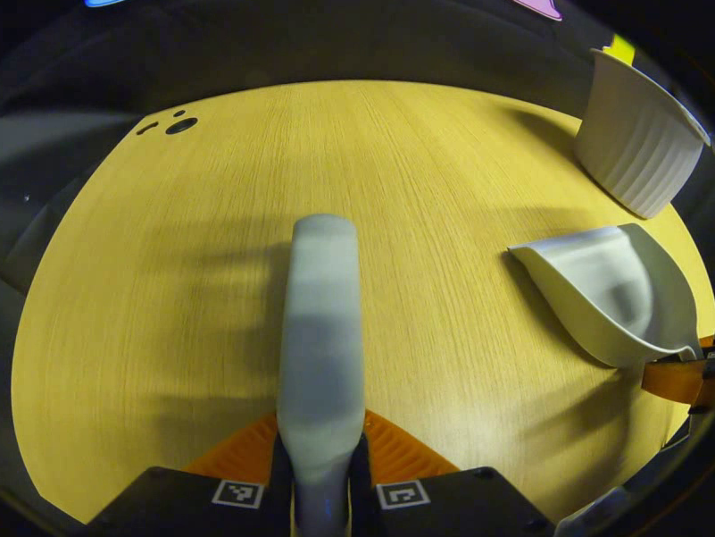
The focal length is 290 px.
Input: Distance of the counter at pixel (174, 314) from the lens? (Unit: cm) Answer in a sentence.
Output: The camera is separated from the counter at pixel (174, 314) by 16.4 cm.
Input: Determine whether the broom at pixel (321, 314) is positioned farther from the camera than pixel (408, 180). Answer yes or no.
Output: no
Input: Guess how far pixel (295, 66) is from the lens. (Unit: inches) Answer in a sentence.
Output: In camera coordinates, pixel (295, 66) has a depth of 13.6 in.
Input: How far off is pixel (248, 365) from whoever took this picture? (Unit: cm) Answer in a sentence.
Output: The camera is separated from pixel (248, 365) by 15.1 cm.
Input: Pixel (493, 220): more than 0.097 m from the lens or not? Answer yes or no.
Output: yes
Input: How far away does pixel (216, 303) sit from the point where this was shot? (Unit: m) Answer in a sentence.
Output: Pixel (216, 303) lies at roughly 0.171 m from the camera.
